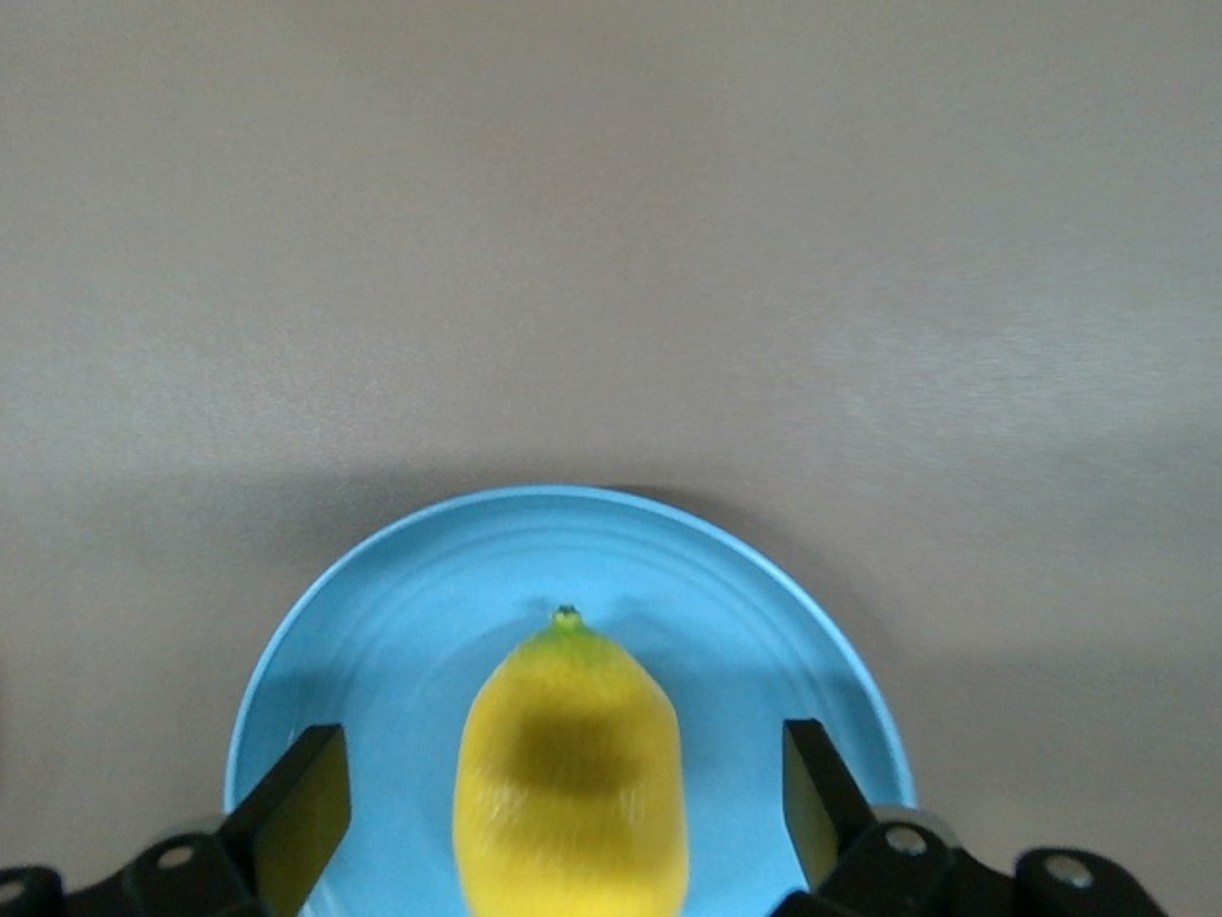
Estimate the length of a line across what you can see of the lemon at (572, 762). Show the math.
True span ≈ 5.4 cm
Edges: (459, 762), (680, 762)
Span in pixels = 680 - 459 = 221 px
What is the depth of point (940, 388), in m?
0.213
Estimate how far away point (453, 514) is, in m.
0.203
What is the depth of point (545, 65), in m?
0.226
